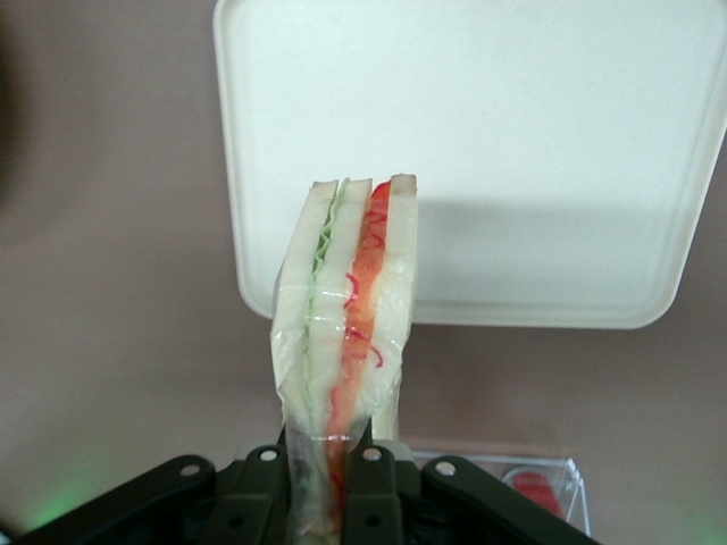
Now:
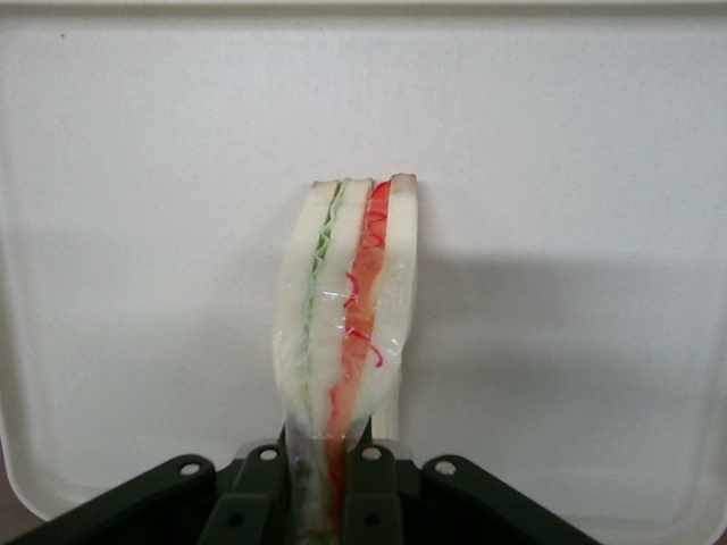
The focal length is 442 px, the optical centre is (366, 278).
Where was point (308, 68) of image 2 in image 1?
[445, 19]
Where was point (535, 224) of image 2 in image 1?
[576, 120]
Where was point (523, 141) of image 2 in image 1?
[573, 67]
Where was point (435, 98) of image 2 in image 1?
[522, 39]
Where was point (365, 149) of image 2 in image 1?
[476, 72]
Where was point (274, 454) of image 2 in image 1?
on the gripper
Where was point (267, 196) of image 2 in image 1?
[413, 103]
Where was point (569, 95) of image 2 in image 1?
[604, 37]
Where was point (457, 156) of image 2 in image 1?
[533, 76]
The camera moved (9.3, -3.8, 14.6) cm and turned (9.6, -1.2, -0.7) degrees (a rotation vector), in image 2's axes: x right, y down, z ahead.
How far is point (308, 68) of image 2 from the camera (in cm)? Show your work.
Same point in image 1: (445, 19)
Lens distortion: small
With the camera's turn undone = (445, 19) rotated by (-9.6, 1.2, 0.7) degrees = (451, 111)
Disparity in x = 451 - 308 = 143 px
Pixels from centre = 451 - 366 = 85 px
Depth = (focal length * move right - pixels from centre * move ahead) / disparity = (442 * 9.3 - 85 * 14.6) / 143 = (4110.6 - 1241) / 143 = 2869.6 / 143 = 20.1 cm
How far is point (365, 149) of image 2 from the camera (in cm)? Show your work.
Same point in image 1: (476, 72)
Lens distortion: small
With the camera's turn undone = (476, 72) rotated by (-9.6, 1.2, 0.7) degrees = (481, 157)
Disparity in x = 481 - 365 = 116 px
Pixels from centre = 481 - 366 = 115 px
Depth = (focal length * move right - pixels from centre * move ahead) / disparity = (442 * 9.3 - 115 * 14.6) / 116 = (4110.6 - 1679) / 116 = 2431.6 / 116 = 21.0 cm
